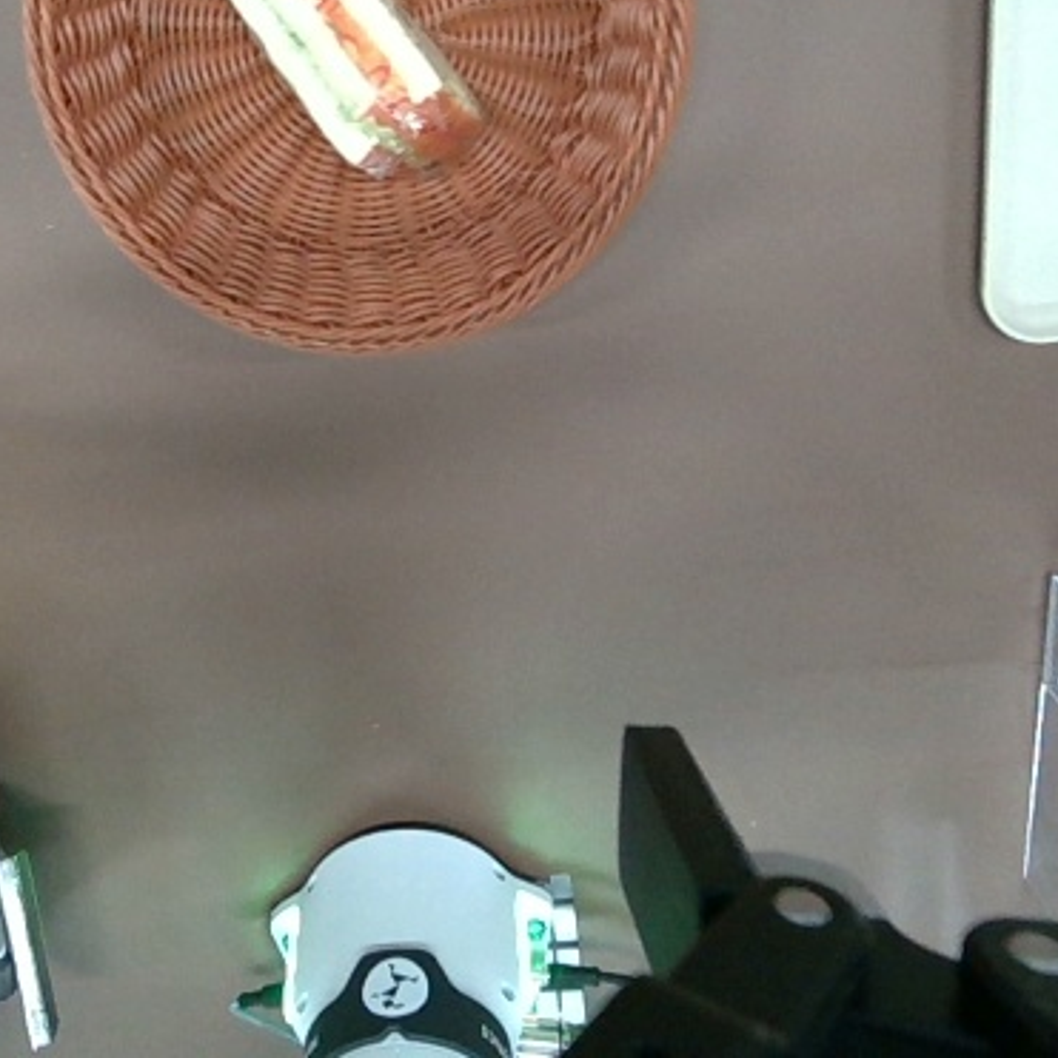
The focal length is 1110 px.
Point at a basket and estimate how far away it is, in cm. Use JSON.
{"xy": [152, 203], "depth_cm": 53.2}
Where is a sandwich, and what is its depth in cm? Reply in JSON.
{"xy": [337, 24], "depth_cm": 43.7}
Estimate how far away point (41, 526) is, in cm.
64.4
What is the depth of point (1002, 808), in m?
0.691
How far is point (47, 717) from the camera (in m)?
0.695
